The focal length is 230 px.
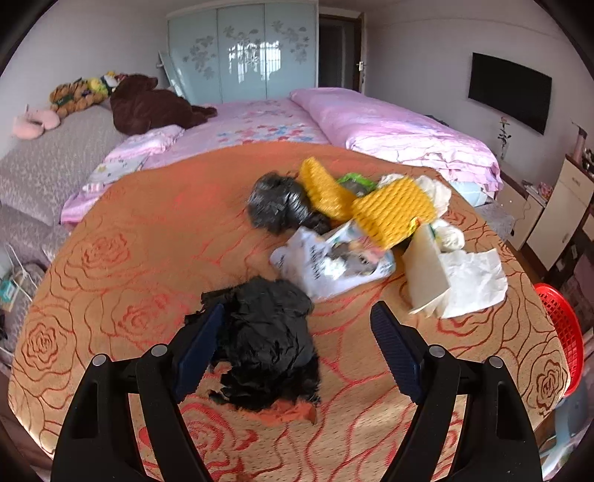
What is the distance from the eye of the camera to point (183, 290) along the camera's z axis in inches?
6.39

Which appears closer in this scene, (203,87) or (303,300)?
(303,300)

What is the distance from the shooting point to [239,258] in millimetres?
189

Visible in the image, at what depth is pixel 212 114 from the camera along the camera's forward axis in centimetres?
137.1

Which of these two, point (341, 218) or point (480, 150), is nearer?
point (341, 218)

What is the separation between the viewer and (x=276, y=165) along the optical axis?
328 millimetres

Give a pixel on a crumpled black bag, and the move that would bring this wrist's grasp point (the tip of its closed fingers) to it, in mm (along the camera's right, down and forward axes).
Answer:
[266,345], offset (-15, 14, -24)

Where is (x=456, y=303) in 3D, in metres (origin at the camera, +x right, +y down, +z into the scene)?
(0.127, 0.045, 0.146)

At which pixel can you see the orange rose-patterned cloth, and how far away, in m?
(130,259), 0.182 m

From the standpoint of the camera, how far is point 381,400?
107mm

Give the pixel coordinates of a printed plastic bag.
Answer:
(330, 259)

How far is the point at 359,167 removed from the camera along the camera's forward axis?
338 millimetres

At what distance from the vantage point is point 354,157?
384 mm

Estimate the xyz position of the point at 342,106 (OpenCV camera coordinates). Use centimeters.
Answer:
(20.0, -61.7, 85.6)

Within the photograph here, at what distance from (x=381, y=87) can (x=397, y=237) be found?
3948 mm

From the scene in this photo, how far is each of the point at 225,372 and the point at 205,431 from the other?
4.1 centimetres

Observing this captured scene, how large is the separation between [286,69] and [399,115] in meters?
2.820

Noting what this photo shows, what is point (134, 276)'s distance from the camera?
0.551 ft

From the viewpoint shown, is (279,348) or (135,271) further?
(135,271)

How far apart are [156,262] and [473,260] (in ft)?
0.957
